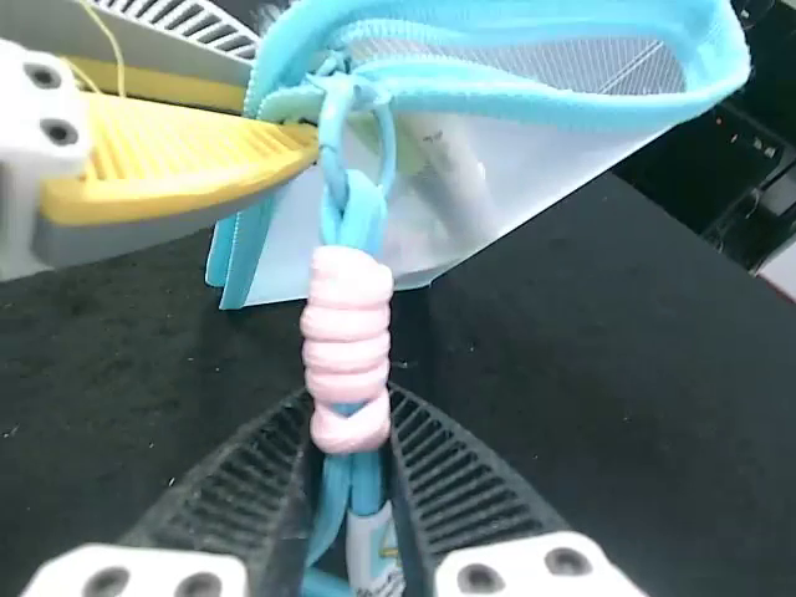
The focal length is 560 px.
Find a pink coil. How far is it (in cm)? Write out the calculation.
Position in the image: (346, 311)
Endpoints: (343, 453), (348, 248)
Span in the image = √((348 − 343)² + (453 − 248)²) = 205 px
Real span ≈ 4.0 cm
Depth = focal length × real span ÷ span in the image = 560 × 4.0 ÷ 205 = 10.9 cm
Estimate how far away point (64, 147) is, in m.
0.088
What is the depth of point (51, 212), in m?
0.090
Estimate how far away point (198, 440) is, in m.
0.233
